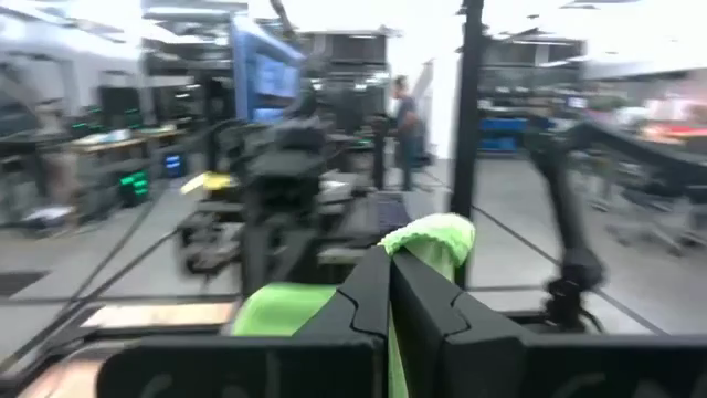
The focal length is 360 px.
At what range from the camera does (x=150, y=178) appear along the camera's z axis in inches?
190.92

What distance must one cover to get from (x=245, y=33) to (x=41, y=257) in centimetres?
351.2

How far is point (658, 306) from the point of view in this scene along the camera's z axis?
236.1cm

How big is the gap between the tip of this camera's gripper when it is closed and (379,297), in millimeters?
38

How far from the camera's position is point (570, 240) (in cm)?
69.6

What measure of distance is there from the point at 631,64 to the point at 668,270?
2.609m

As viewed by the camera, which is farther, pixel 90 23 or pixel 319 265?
pixel 90 23

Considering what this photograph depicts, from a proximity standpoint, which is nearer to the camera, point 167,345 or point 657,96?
point 167,345

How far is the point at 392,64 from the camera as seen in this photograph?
460.4 centimetres

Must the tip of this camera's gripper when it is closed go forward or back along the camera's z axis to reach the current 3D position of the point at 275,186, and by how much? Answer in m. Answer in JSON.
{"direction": "forward", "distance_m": 0.204}

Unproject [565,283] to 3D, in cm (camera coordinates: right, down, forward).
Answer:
(40.2, 15.6, 68.3)

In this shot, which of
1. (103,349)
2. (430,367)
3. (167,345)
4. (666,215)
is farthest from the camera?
(666,215)

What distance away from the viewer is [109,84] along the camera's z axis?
440.6 centimetres

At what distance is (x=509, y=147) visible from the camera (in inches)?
202.37

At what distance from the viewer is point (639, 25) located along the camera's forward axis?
4061mm

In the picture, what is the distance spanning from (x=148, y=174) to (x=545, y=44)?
5.562 m

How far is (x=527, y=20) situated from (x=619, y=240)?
2959mm

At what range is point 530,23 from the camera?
4.584m

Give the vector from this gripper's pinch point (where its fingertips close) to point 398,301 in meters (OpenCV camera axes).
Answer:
(0.001, 0.006, -0.019)

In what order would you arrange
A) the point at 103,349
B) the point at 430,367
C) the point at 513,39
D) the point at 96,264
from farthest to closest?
the point at 513,39 > the point at 96,264 > the point at 103,349 > the point at 430,367

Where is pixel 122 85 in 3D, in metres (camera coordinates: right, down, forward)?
(-2.995, -1.492, 4.527)

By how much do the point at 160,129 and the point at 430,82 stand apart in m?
3.732

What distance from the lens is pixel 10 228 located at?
3757mm

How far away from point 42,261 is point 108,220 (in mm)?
1137

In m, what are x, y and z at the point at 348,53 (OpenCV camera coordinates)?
(-0.100, -1.928, 4.625)

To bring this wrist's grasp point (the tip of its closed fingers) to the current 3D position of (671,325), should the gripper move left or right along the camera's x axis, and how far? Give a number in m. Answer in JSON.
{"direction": "right", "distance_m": 1.920}

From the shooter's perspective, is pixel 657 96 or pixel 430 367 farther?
pixel 657 96
